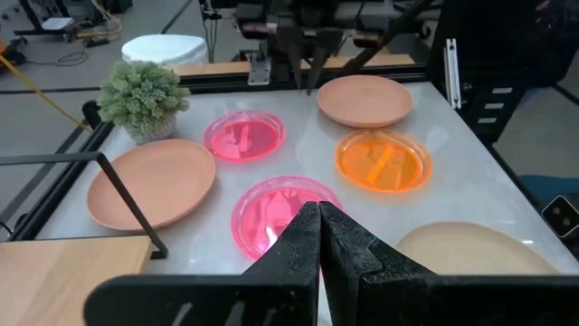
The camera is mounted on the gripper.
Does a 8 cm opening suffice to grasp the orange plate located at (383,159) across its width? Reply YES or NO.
NO.
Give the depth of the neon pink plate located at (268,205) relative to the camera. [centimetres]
44.6 cm.
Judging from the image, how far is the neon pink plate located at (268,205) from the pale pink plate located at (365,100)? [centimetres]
35.2 cm.
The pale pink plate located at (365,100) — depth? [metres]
0.653 m.
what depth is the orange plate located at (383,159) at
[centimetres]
50.7 cm.
